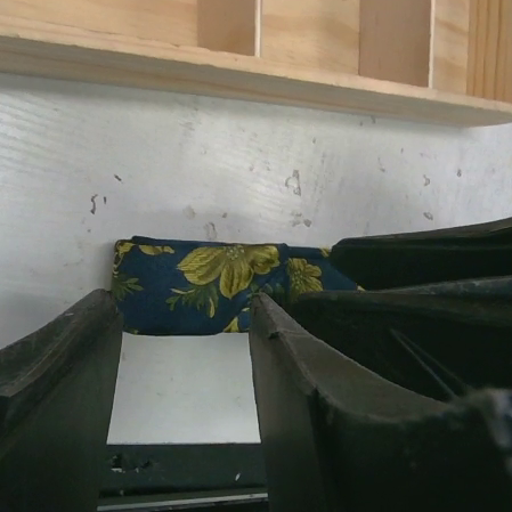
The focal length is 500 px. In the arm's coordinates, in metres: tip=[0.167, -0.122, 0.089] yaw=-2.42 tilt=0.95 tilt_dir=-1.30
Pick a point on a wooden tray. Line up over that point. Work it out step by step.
Wooden tray: pixel (407, 41)
Going straight down, the gripper lands at: (90, 272)
Error right in the image ≈ 0.158 m
Error up in the image ≈ 0.118 m
Image right, in the arm's axes = (cos(yaw), sin(yaw)) = (cos(-2.42), sin(-2.42)) = (-0.751, -0.661)
Image up, in the arm's axes = (-sin(yaw), cos(yaw)) = (0.661, -0.751)
Move = error right · image right + error up · image up = 0.158 · (-0.751, -0.661) + 0.118 · (0.661, -0.751) = (-0.041, -0.193) m
Goal = tip + move = (0.167, -0.122) + (-0.041, -0.193) = (0.126, -0.315) m
Length of the move = √((-0.041)² + (-0.193)²) = 0.197 m
Lined up already (within 0.02 m)? 0.197 ≥ 0.02, so no
